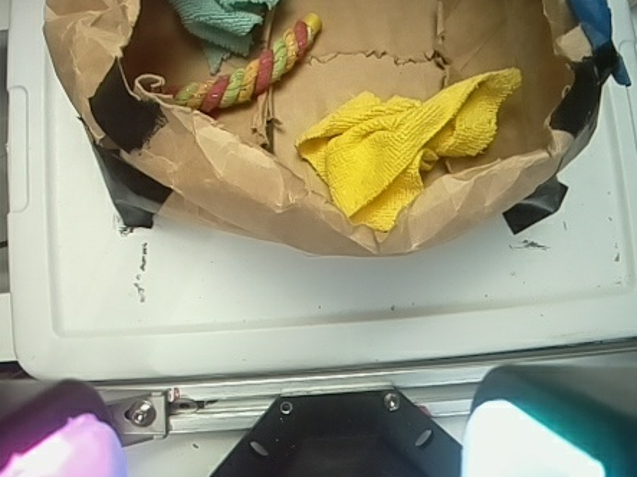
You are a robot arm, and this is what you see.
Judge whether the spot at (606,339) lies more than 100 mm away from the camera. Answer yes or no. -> yes
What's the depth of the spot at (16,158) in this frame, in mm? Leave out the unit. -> 279
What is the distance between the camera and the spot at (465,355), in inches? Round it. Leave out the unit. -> 11
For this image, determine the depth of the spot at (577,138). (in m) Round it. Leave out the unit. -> 0.17
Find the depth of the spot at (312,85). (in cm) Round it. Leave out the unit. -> 29
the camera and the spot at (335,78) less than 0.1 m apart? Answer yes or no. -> no
